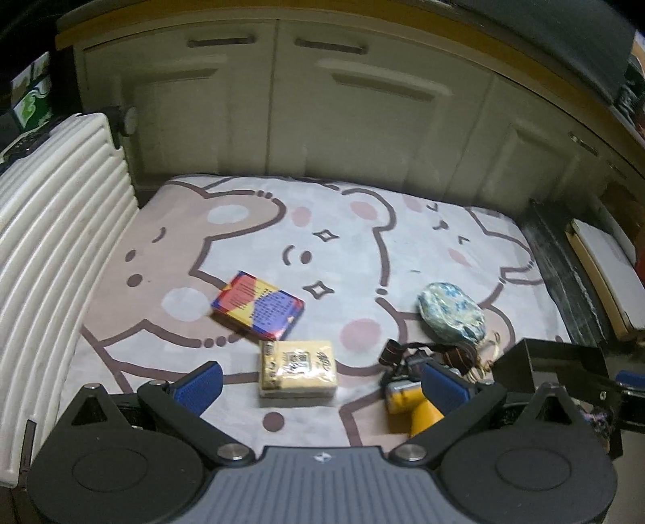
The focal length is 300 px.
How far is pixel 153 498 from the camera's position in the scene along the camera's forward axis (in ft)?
0.138

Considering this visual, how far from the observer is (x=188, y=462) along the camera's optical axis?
55mm

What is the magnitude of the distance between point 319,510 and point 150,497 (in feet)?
0.108

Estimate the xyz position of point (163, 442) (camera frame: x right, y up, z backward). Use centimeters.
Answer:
(-3.9, -3.3, -5.9)

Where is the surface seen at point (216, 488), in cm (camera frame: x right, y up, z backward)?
(-2.2, -3.7, -5.0)

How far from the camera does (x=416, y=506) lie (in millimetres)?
46

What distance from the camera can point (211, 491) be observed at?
0.048 metres

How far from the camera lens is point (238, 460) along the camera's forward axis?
6.0 centimetres

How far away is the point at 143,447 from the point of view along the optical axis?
0.184ft

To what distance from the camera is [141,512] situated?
38 millimetres

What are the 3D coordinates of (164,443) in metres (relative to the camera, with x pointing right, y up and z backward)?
(-0.039, -0.034, -0.059)

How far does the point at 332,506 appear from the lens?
4.7 centimetres

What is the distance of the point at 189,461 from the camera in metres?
0.055
